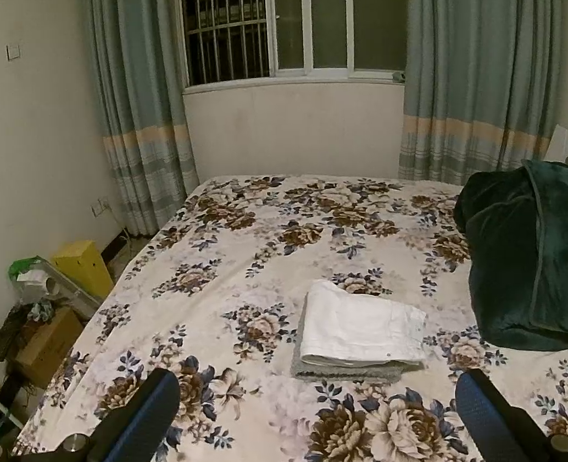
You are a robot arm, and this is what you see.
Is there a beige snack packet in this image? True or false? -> false
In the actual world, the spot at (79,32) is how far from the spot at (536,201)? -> About 241.2 cm, straight-line.
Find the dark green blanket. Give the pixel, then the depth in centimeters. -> (555,262), 67.4 cm
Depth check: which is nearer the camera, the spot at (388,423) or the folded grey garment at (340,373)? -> The nearer one is the spot at (388,423).
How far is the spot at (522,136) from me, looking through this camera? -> Approximately 140.0 cm.
